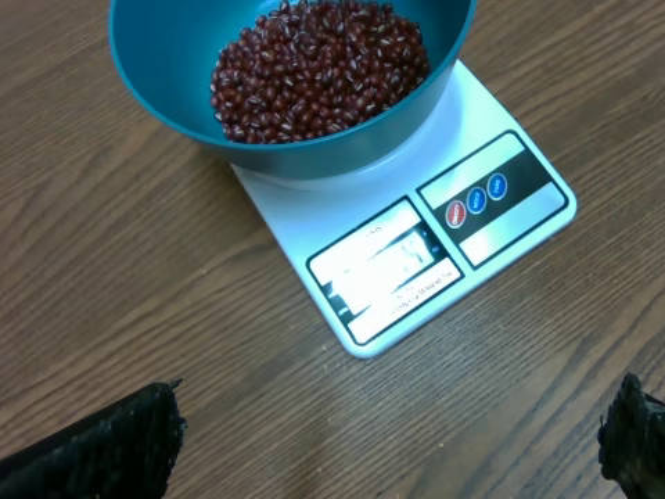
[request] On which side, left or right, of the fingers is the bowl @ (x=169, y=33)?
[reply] left
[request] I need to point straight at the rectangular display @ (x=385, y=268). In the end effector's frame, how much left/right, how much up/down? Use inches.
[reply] left: 0.3 inches; down: 1.7 inches
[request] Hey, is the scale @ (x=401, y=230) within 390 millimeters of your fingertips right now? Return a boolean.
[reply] true
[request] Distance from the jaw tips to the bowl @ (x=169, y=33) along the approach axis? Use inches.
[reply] 7.5 inches
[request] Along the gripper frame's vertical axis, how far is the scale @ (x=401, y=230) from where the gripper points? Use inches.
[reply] down: 1.1 inches
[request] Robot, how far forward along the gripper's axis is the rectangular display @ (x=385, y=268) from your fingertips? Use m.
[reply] 0.144 meters
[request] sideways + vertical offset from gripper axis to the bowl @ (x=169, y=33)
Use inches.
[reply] left: 4.8 inches; up: 2.8 inches
